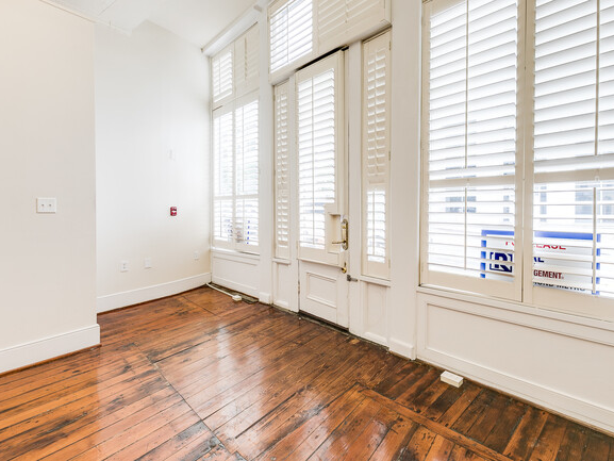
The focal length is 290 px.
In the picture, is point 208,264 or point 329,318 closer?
point 329,318

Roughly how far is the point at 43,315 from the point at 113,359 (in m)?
0.65

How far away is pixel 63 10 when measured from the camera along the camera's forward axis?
2.36 meters

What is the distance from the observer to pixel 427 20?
2.12 meters

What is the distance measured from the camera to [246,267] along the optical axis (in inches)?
156

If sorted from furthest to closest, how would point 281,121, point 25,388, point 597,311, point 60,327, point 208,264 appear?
1. point 208,264
2. point 281,121
3. point 60,327
4. point 25,388
5. point 597,311

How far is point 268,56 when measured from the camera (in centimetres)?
341

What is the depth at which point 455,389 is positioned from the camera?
76.2 inches

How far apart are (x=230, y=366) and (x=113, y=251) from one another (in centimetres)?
231

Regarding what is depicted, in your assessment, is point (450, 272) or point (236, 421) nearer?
point (236, 421)

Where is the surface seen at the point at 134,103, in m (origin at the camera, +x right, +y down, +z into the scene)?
(-2.14, -1.57, 3.66)

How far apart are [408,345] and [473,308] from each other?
23.3 inches

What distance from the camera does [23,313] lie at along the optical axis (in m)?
2.26

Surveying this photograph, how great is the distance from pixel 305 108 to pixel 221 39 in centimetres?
211

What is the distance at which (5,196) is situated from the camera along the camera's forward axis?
218 cm

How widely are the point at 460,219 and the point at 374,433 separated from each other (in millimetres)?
1414

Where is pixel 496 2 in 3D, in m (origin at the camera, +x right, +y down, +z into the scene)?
(1.17, -1.40, 1.81)

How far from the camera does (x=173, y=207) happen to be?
4113 millimetres

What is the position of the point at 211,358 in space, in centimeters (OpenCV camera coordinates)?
(-77, 103, 238)

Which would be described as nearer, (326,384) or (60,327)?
(326,384)

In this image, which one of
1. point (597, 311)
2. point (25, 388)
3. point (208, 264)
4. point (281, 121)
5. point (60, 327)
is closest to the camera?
point (597, 311)

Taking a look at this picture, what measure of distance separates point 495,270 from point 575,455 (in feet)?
3.11

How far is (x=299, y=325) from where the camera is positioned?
2.99m
